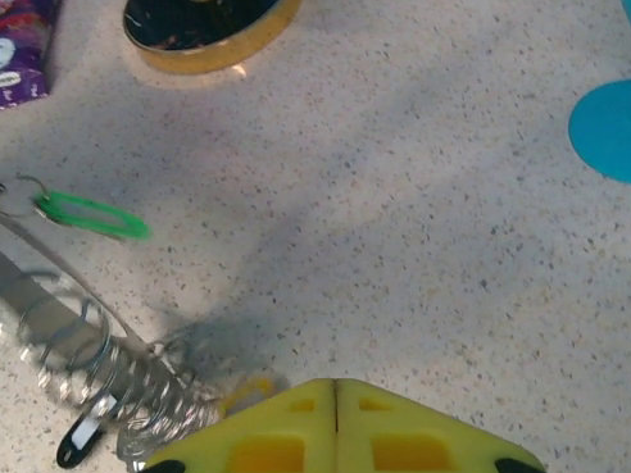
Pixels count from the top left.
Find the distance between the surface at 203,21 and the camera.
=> 15.3 in.
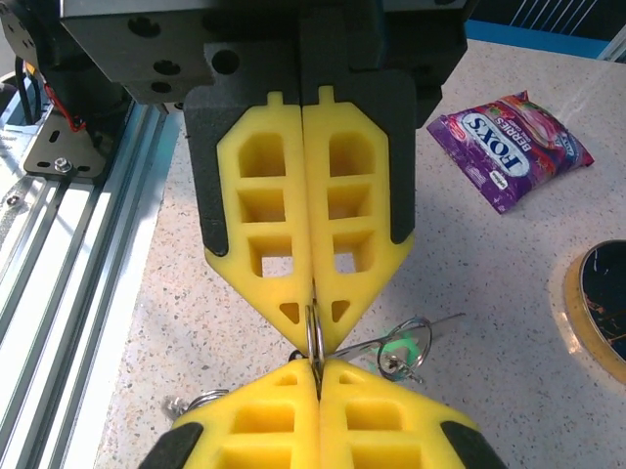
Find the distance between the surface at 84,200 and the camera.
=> 13.7 in.
